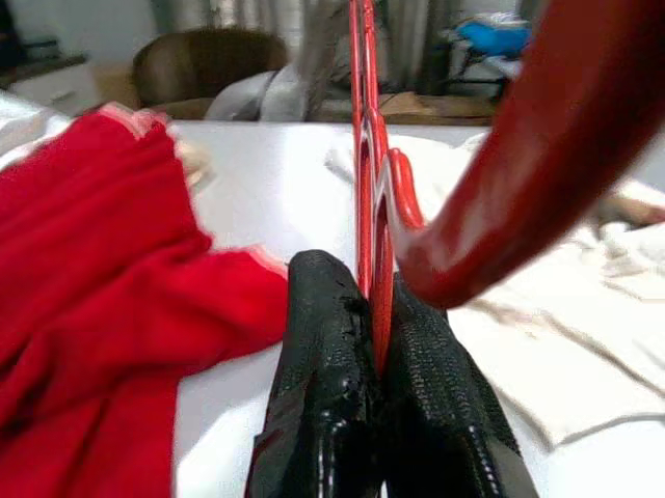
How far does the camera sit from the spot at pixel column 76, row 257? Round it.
19 centimetres
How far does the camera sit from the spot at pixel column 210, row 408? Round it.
21 centimetres
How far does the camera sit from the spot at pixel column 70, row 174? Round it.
22 centimetres
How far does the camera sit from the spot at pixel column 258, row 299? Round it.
24 centimetres
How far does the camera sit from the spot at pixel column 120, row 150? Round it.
24 centimetres
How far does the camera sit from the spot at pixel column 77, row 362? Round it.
18 centimetres
